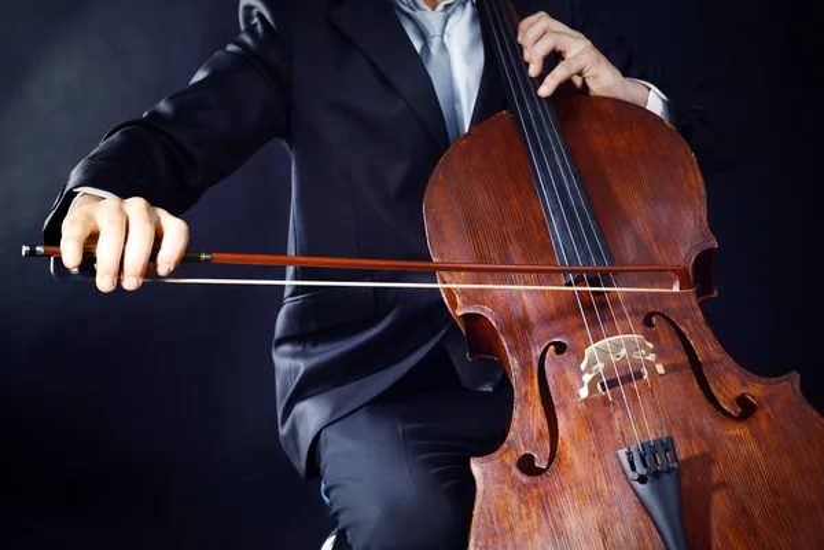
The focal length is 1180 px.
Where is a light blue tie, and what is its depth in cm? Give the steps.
Pixel: (438, 62)
Edges: (426, 10), (455, 139)
Size in pixels = √((455 - 426)² + (139 - 10)²) = 132 px
Physical size ≈ 16.0 cm
Depth = focal length · physical size / size in pixels = 1180 · 16.0 / 132 = 143.0 cm
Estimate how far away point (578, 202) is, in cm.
119.2
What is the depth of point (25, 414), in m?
1.566
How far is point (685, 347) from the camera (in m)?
1.076
